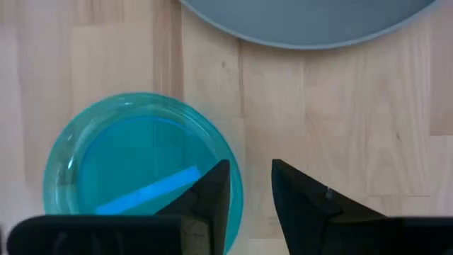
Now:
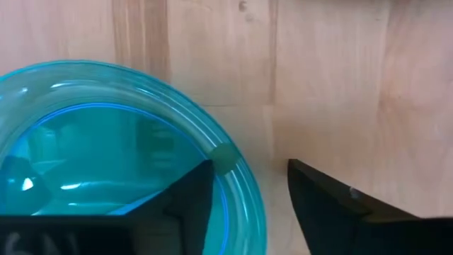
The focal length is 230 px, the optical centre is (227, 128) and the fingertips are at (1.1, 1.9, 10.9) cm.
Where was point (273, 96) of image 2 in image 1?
[243, 113]
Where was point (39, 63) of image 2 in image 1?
[114, 95]
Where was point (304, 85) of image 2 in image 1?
[260, 106]
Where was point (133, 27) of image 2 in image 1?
[164, 76]
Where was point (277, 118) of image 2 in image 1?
[247, 125]
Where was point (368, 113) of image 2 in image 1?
[299, 121]
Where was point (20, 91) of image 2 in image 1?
[103, 110]
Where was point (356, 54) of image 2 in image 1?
[288, 88]
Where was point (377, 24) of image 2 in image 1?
[297, 71]
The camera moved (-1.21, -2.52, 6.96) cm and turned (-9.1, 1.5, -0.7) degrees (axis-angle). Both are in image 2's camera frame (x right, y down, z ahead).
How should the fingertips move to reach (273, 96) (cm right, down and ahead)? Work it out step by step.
In image 1: (243, 113)
Lens distortion: small
Corrected for the turn = (243, 113) rotated by (9.1, -1.5, 0.7) degrees = (238, 76)
Shift in x = 238 - 273 = -35 px
Pixels from centre = 238 - 227 = 11 px
Depth = (focal length * move right - pixels from centre * move ahead) / shift = (230 * (-1.21) - 11 * 6.96) / (-35) = (-278.3 - 76.56) / (-35) = -354.86 / (-35) = 10.1 cm
Right of the camera = (x - centre x) * depth / focal length = (273 - 227) * 10.1 / 230 = 2.0 cm
Down from the camera = (y - centre y) * depth / focal length = (96 - 128) * 10.1 / 230 = -1.4 cm
Offset = (right, down, depth) - fingertips = (2.0, -1.4, 10.1) - (1.1, 1.9, 10.9) = (0.9, -3.3, -0.8) cm
Is that point where the fingertips would close? no
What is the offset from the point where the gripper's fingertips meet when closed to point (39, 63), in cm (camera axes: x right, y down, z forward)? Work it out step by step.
In image 1: (114, 95)
Lens distortion: small
Corrected for the turn = (114, 95) rotated by (9.1, -1.5, 0.7) degrees = (103, 54)
Shift in x = 103 - 39 = 64 px
Pixels from centre = 103 - 227 = -124 px
Depth = (focal length * move right - pixels from centre * move ahead) / shift = (230 * (-1.21) - (-124) * 6.96) / 64 = (-278.3 - (-863.04)) / 64 = 584.74 / 64 = 9.1 cm
Right of the camera = (x - centre x) * depth / focal length = (39 - 227) * 9.1 / 230 = -7.4 cm
Down from the camera = (y - centre y) * depth / focal length = (63 - 128) * 9.1 / 230 = -2.6 cm
Offset = (right, down, depth) - fingertips = (-7.4, -2.6, 9.1) - (1.1, 1.9, 10.9) = (-8.5, -4.5, -1.8) cm
Is that point where the fingertips would close? no
